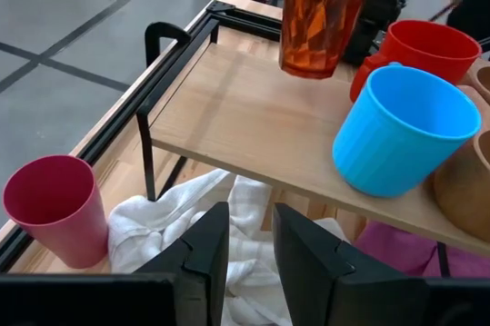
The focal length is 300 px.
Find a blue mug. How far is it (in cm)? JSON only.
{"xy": [393, 164], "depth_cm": 23.2}
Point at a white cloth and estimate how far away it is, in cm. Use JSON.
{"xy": [148, 223], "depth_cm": 37.0}
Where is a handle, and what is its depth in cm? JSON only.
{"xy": [376, 60], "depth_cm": 28.3}
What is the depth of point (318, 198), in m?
0.277
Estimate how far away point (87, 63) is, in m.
1.998
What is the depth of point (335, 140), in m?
0.287
